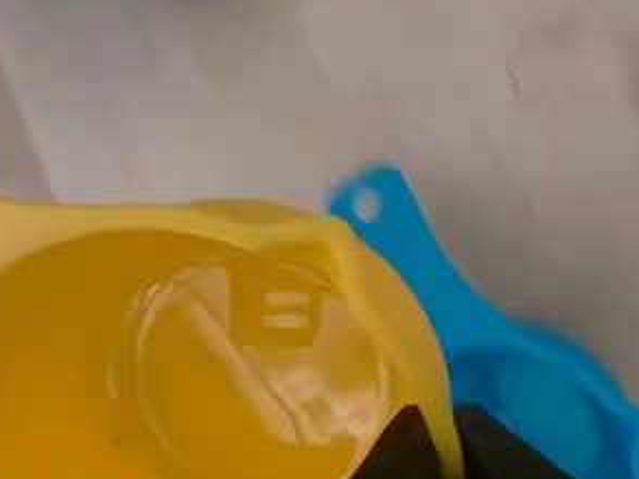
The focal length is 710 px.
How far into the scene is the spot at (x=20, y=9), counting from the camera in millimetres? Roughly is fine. 332
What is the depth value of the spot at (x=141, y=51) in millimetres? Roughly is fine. 307
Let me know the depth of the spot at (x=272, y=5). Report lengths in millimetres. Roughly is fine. 281
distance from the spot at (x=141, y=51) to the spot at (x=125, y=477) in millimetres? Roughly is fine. 223
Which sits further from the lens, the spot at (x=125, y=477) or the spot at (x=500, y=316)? spot at (x=500, y=316)
